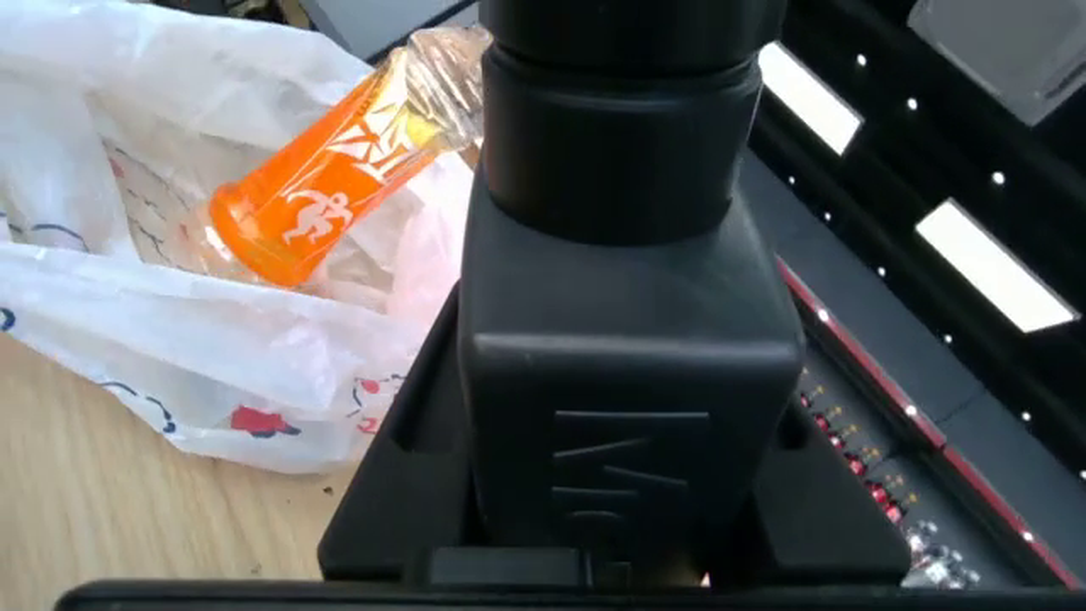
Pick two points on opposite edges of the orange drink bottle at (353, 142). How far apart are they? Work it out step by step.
True span ≈ 5.3 cm
Edges: (329, 111), (393, 192)
Span in the image = √((393 - 329)² + (192 - 111)²) = 103 px
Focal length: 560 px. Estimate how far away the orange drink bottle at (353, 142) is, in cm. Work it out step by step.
Depth = focal length × true span / span in the image = 560 × 5.3 / 103 = 28.8 cm
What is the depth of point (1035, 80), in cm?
267.9
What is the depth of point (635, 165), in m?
0.06
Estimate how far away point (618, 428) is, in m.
0.07
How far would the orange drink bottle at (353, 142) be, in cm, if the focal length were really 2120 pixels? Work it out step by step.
Depth = focal length × true span / span in the image = 2120 × 5.3 / 103 = 109.1 cm
